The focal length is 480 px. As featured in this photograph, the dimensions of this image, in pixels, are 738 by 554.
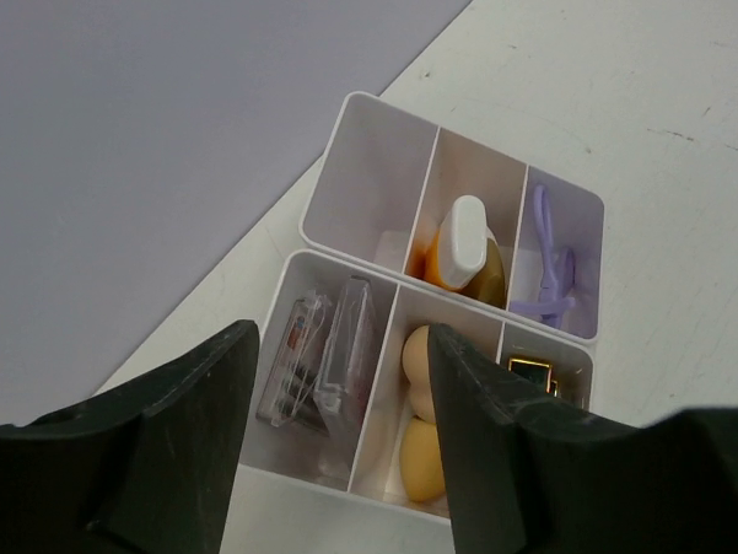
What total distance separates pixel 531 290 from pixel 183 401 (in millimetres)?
231

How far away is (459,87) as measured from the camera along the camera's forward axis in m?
0.424

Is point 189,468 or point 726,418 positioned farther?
point 189,468

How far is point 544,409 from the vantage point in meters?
0.082

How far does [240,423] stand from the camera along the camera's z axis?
0.129m

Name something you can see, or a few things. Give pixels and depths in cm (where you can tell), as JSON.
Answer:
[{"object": "white-and-red packet", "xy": [296, 355], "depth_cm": 22.6}, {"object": "clear palette", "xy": [345, 350]}, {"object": "white cap", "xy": [464, 243], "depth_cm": 20.0}, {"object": "black-and-gold lipstick", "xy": [533, 374]}]

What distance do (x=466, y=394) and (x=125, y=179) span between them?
25.7 cm

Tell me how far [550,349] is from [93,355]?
11.81 inches

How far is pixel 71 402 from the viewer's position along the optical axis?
0.341 metres

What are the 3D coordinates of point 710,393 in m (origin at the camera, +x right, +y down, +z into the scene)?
(0.205, 0.070, 0.291)

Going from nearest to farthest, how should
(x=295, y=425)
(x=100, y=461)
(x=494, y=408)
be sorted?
(x=100, y=461) → (x=494, y=408) → (x=295, y=425)

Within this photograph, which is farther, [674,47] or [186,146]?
[674,47]

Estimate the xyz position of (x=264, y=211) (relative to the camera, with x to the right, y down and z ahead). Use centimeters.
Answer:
(-8.6, -5.3, 39.6)

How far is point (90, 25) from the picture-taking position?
0.711 feet

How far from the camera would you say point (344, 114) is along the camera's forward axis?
248mm

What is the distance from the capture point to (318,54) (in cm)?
34.8

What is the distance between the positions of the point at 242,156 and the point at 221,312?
0.117 metres

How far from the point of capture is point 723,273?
0.322 metres
